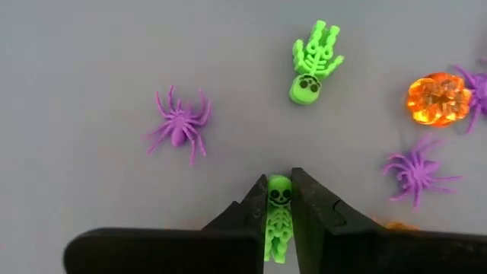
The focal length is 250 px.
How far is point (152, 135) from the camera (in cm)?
10.9
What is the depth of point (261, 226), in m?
0.06
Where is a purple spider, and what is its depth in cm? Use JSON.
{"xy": [415, 167], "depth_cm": 10.8}
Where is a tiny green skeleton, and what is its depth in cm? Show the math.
Location: (315, 65)
Opposite edges: (315, 100), (320, 20)
Span in pixels = √((320 - 315)² + (100 - 20)²) = 80 px
Physical span ≈ 3.3 cm
Distance = focal length · physical span / span in pixels = 250 · 3.3 / 80 = 10.3 cm
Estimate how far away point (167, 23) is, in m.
0.11
